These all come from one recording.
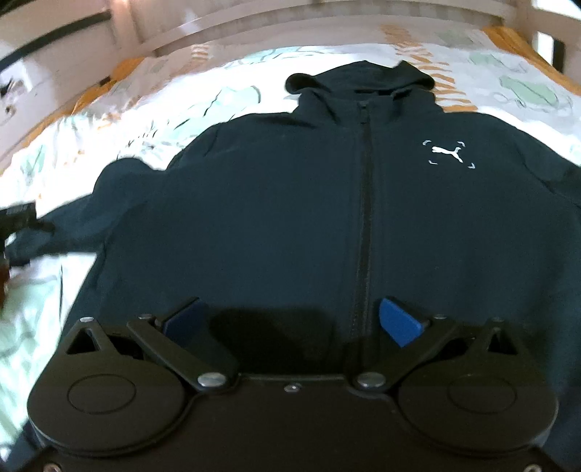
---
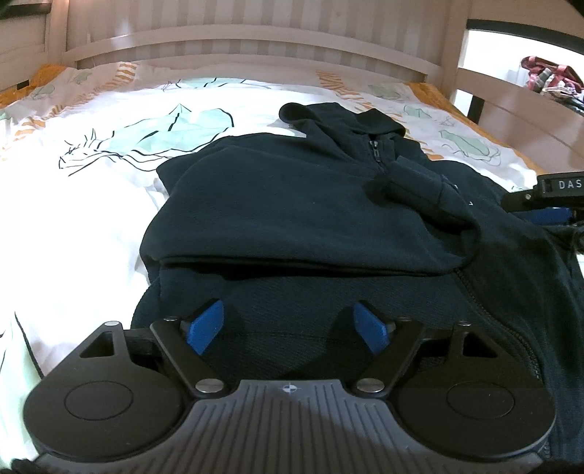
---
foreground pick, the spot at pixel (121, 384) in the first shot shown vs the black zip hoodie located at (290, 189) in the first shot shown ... The spot at pixel (121, 384) in the first shot shown
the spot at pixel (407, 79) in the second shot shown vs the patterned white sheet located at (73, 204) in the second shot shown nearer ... The patterned white sheet located at (73, 204) in the second shot shown
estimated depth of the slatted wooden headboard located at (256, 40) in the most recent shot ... 90.3 centimetres
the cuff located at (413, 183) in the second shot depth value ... 20.6 centimetres
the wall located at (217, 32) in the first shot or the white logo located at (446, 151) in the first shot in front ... The white logo
